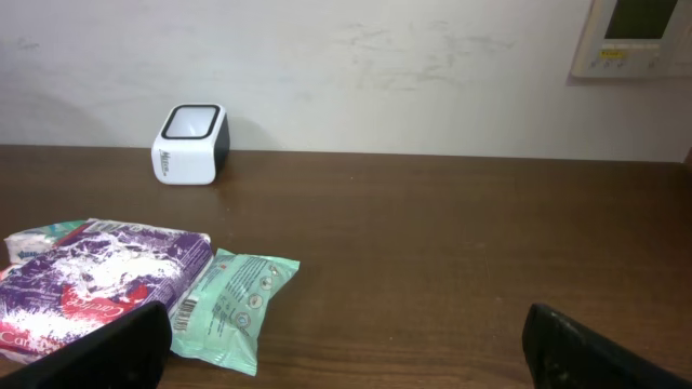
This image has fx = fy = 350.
Q: From the camera, how far is pixel x=220, y=138 in millimetres?
A: about 533 millimetres
Q: Range to pixel x=76, y=235 in millimetres?
A: about 312 millimetres
Q: From the camera, how far is pixel x=278, y=142 in millimetres?
A: about 625 millimetres
Q: Estimate the camera's range to pixel x=88, y=203. I need it in millimetres.
A: about 476 millimetres
